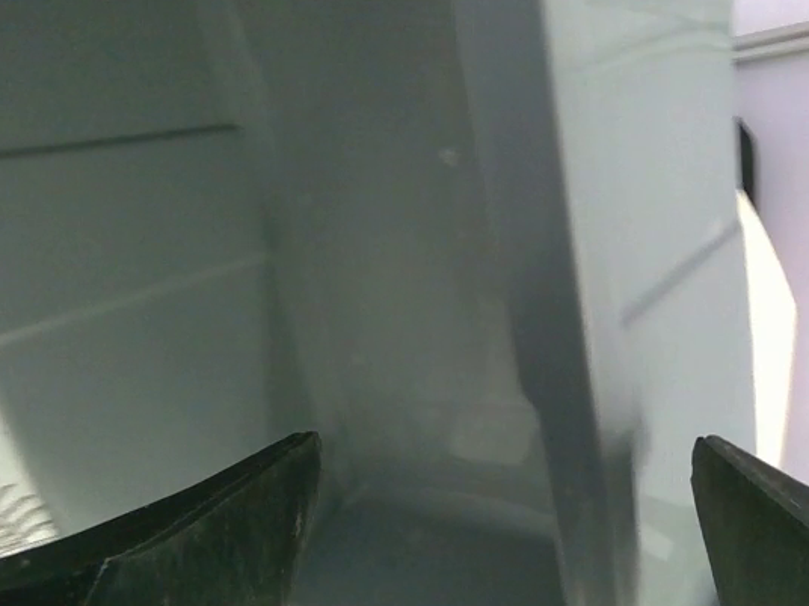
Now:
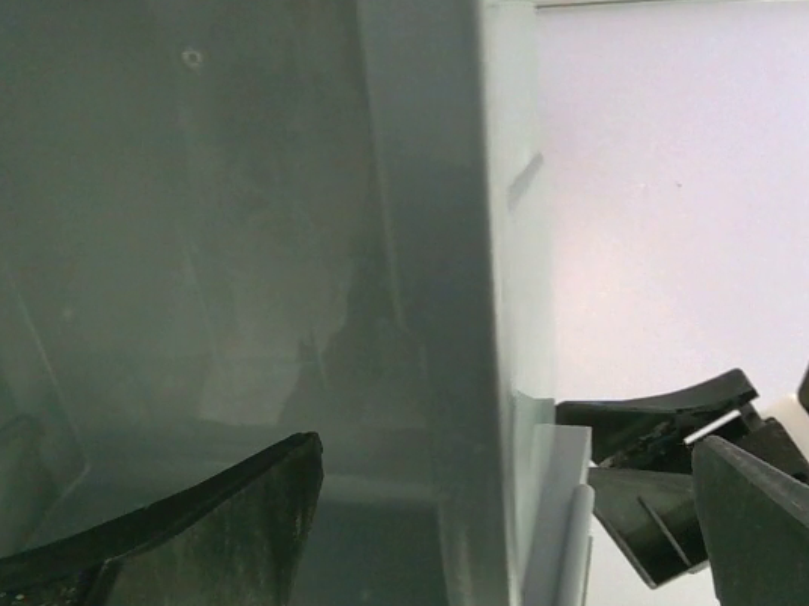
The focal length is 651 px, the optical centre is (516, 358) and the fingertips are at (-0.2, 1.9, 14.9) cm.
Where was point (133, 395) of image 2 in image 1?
[402, 430]
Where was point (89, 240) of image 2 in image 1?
[374, 303]
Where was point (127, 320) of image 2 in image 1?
[397, 368]
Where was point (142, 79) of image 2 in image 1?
[413, 175]
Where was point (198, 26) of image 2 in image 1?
[451, 130]
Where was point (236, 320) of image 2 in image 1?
[486, 372]
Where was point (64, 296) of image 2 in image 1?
[357, 346]
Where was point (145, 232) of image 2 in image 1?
[412, 297]
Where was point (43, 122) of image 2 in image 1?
[348, 213]
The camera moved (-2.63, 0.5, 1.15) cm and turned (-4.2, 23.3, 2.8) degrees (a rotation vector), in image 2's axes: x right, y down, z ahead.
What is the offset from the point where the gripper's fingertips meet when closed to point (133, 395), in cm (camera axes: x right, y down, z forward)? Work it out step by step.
Same point in image 1: (402, 430)
Lens distortion: small, but the point shifts too little to triangulate reliably
Depth by eye ≈ 32.4 cm
Right of the camera ≈ -19.3 cm
Down from the camera ≈ 1.9 cm
From the fingertips = (right, down, depth) − fingertips = (-19.3, 1.9, 32.4) − (-0.2, 1.9, 14.9) = (-19.1, 0.0, 17.5) cm
Would the fingertips close on that exact spot? no
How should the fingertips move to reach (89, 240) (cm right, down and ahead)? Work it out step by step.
Same point in image 1: (374, 303)
Lens distortion: too large to triangulate
Depth by eye ≈ 29.1 cm
Right of the camera ≈ -19.3 cm
Down from the camera ≈ -5.4 cm
From the fingertips = (right, down, depth) − fingertips = (-19.3, -5.4, 29.1) − (-0.2, 1.9, 14.9) = (-19.1, -7.3, 14.2) cm
Would the fingertips close on that exact spot? no
